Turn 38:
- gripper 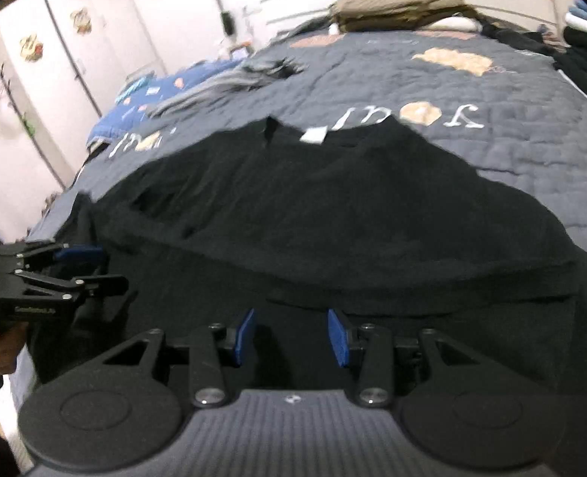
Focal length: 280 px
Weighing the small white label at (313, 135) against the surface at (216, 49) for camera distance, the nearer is the small white label at (313, 135).
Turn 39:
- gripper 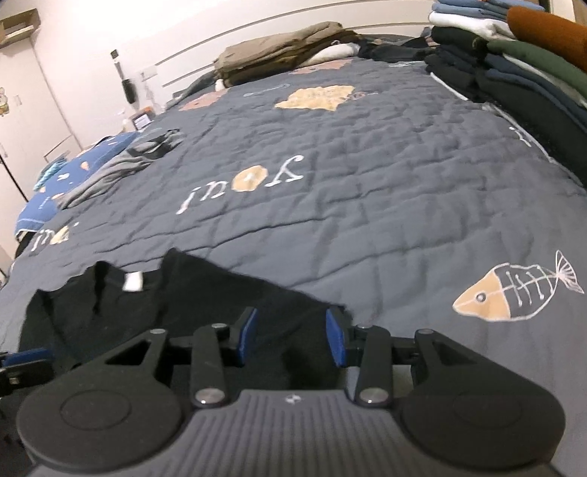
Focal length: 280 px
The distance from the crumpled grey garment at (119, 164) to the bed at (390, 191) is 693 mm.
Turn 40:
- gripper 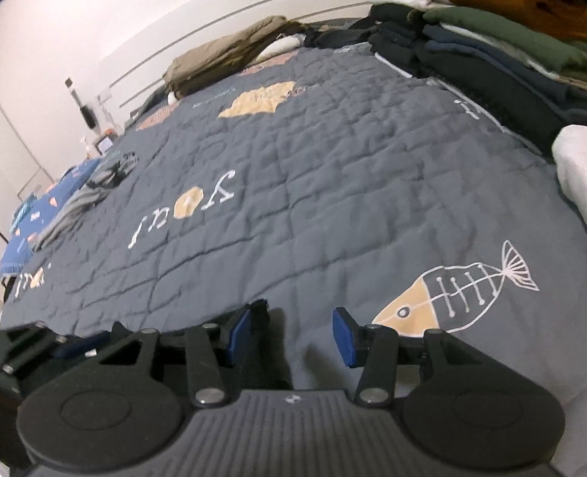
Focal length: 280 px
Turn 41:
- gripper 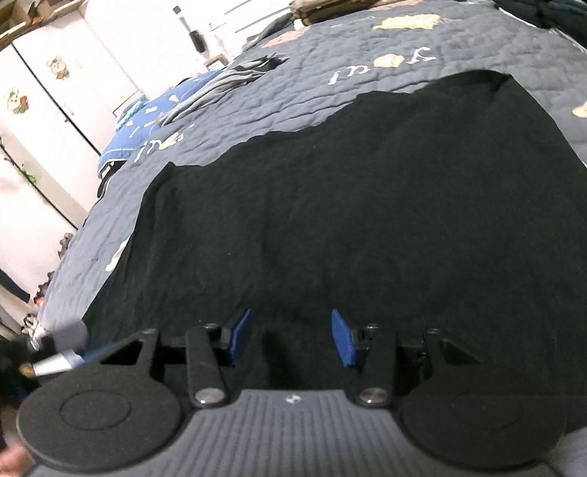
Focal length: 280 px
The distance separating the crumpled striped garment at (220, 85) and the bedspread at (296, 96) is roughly 372 mm.
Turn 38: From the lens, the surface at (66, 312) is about 146 mm away.
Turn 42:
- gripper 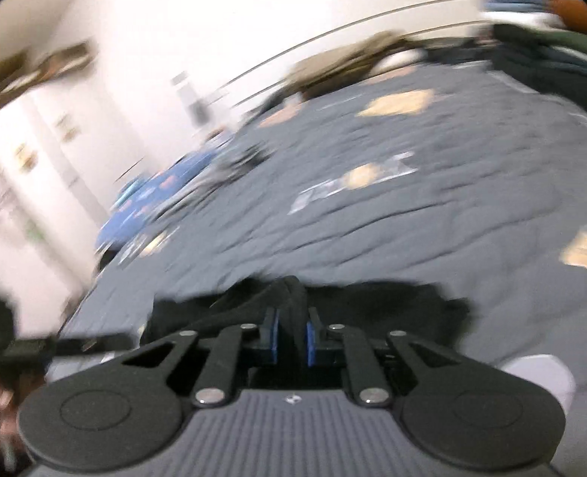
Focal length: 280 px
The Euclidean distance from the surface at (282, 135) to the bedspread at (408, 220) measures 727 mm.
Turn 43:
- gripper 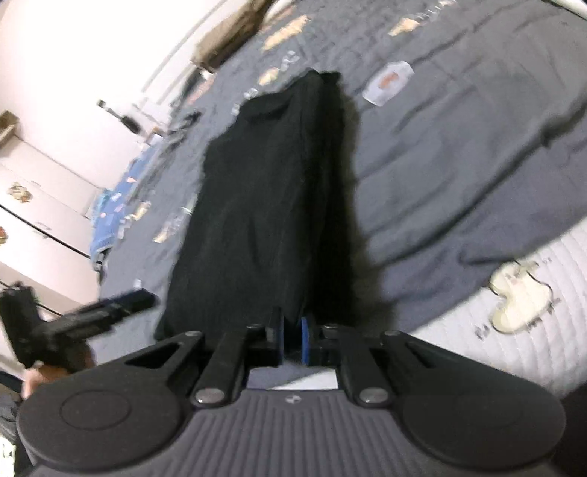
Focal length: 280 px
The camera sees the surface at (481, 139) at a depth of 163 mm.
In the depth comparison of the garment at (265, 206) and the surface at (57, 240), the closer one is the garment at (265, 206).
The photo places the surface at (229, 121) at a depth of 567 mm.
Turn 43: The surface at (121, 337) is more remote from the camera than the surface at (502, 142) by 305 mm.
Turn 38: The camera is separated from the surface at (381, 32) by 901 mm.
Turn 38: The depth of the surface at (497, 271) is 128 mm.
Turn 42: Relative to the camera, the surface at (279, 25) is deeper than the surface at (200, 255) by 808 mm.
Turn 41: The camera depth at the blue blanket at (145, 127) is 902 mm.
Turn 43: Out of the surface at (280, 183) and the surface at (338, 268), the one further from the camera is the surface at (280, 183).
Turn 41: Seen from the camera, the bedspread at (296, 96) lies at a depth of 452 mm.
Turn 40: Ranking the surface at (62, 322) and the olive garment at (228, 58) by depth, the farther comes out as the olive garment at (228, 58).
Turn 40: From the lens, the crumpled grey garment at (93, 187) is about 643 mm away.
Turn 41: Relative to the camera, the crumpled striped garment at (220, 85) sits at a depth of 696 mm.
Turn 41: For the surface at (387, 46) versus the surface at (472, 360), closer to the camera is the surface at (472, 360).
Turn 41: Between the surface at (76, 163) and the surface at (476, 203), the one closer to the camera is the surface at (476, 203).
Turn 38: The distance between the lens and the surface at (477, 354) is 66 mm.
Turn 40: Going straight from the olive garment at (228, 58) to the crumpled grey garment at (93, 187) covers 811 mm.
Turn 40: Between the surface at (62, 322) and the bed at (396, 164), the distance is 550 mm.
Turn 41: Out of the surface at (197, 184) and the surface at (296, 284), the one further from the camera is the surface at (197, 184).
